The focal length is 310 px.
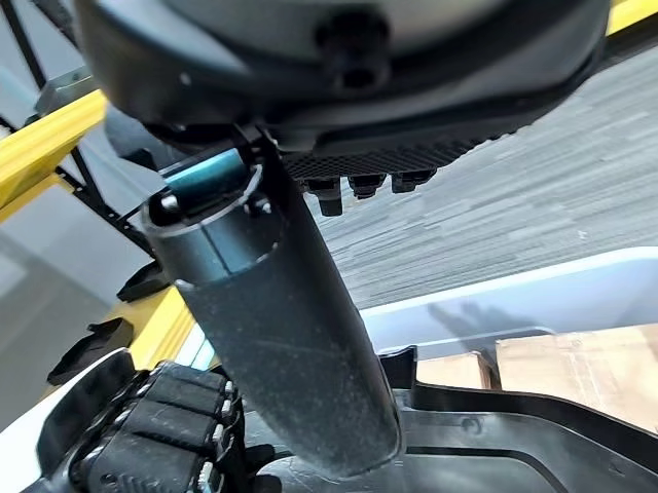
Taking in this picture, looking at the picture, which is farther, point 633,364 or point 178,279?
point 633,364

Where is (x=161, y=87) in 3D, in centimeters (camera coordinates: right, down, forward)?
(-2.6, -2.7, 4.9)

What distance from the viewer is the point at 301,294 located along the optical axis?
2.47 inches

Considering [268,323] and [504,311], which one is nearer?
[268,323]

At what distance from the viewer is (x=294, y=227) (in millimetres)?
61

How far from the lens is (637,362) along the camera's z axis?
1.059ft

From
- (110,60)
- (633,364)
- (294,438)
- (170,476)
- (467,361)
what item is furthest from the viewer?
(467,361)

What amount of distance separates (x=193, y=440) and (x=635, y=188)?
122.7 centimetres

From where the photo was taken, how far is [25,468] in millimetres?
93

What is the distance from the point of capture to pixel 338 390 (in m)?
0.074

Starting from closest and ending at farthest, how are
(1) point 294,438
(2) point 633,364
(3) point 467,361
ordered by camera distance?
(1) point 294,438 → (2) point 633,364 → (3) point 467,361

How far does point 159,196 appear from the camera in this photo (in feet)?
0.196

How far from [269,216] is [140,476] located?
0.330 feet

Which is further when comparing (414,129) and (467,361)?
(467,361)

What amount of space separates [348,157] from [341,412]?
6.1 cm

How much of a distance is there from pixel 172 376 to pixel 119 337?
26.10 inches

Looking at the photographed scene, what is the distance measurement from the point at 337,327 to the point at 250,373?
0.021m

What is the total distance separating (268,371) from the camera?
0.217 ft

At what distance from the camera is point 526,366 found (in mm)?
378

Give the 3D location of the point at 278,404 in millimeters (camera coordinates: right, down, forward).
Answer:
(-11, 34, 70)

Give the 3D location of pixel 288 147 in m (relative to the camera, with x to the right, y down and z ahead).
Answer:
(-0.008, -0.022, 0.061)

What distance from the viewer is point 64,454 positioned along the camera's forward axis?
4.01 inches

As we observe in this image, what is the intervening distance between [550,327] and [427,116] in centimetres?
41.7
